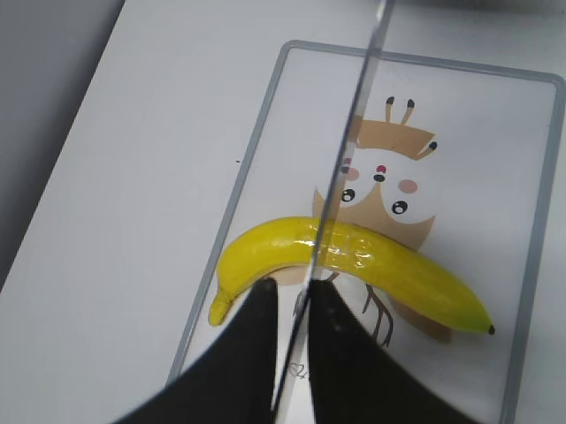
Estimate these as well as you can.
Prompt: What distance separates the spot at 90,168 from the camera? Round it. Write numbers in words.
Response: thirty-eight centimetres

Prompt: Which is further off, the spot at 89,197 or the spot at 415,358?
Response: the spot at 89,197

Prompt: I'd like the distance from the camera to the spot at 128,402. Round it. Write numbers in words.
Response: thirty-two centimetres

